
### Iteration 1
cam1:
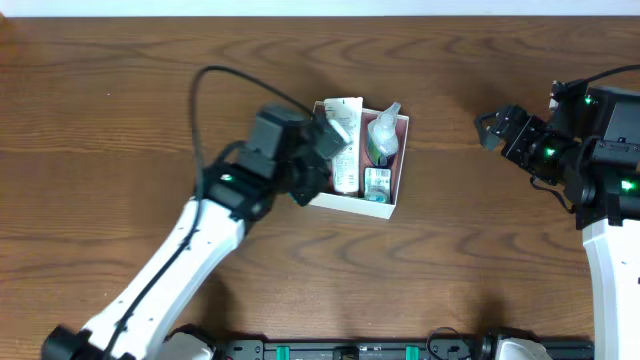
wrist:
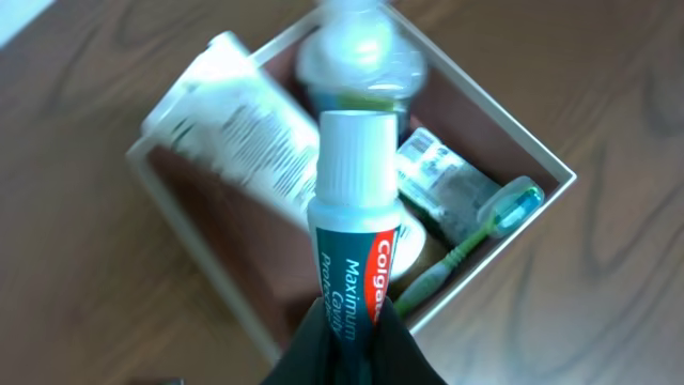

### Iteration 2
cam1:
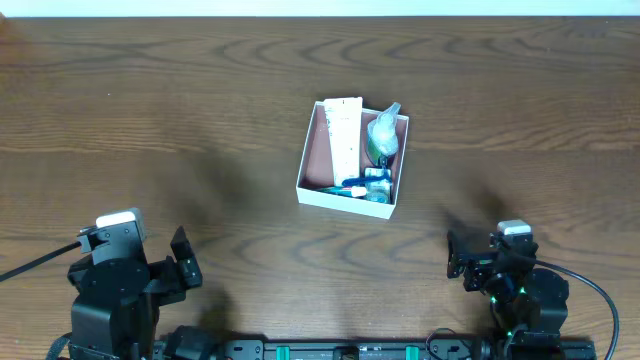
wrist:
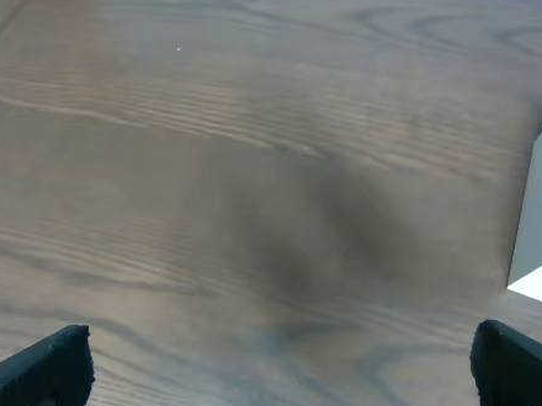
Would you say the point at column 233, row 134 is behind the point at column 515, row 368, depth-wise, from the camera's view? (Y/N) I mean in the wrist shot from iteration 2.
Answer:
Y.
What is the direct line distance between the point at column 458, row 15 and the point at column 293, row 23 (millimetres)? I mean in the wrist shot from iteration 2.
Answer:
Estimated: 236 mm.
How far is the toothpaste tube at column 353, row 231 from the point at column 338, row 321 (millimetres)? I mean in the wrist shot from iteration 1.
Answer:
I get 22 mm.
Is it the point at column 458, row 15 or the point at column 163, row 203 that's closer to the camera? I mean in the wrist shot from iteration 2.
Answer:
the point at column 163, row 203
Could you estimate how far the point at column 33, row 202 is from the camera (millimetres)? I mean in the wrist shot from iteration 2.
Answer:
Somewhere near 449 mm.
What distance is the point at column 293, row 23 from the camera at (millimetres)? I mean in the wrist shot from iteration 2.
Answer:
Its depth is about 568 mm.
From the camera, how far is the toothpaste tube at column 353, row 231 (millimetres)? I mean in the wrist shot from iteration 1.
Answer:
It's 63 mm away.
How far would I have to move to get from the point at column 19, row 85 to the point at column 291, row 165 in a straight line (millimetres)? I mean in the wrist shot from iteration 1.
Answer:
About 332 mm, straight-line.
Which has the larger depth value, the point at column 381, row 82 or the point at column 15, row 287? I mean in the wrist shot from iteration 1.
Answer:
The point at column 15, row 287 lies farther out.
